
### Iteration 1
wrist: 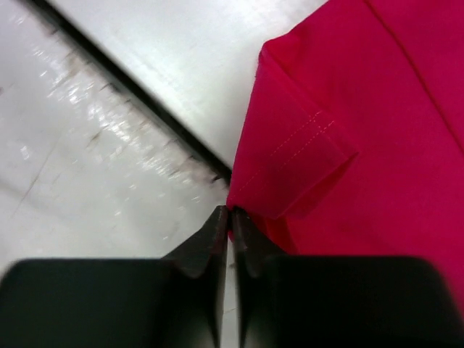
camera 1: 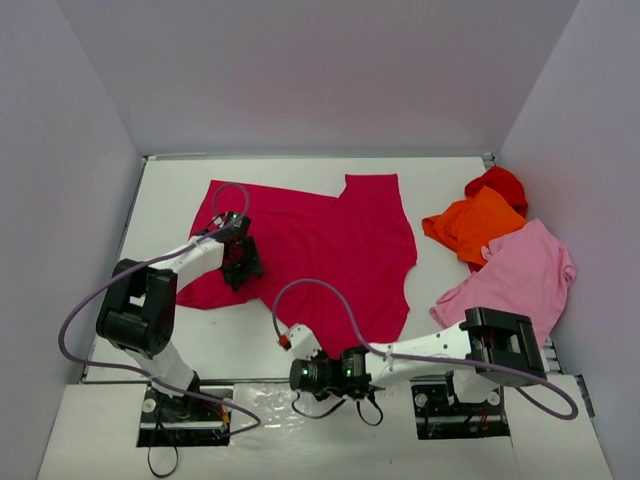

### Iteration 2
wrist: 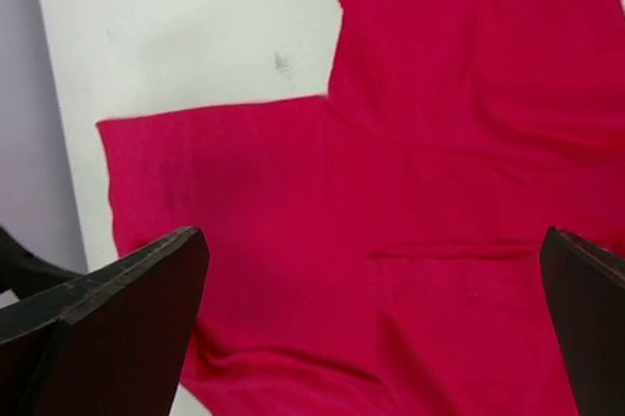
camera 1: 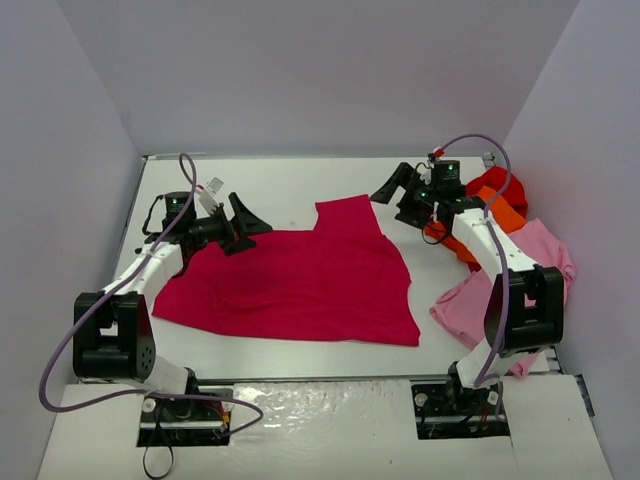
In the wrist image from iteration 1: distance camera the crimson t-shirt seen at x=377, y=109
13.8 cm
